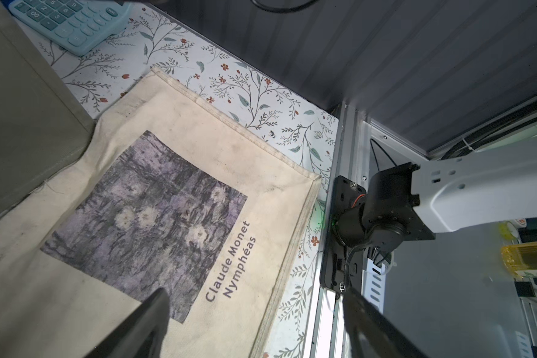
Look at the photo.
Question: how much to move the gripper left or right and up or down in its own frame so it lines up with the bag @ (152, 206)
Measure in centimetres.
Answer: Left 14.2 cm, then down 6.7 cm.

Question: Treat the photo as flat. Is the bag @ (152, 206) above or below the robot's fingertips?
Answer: Above.

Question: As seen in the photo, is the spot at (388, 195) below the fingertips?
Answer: Nope.

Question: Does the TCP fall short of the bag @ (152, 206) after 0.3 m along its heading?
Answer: Nope.

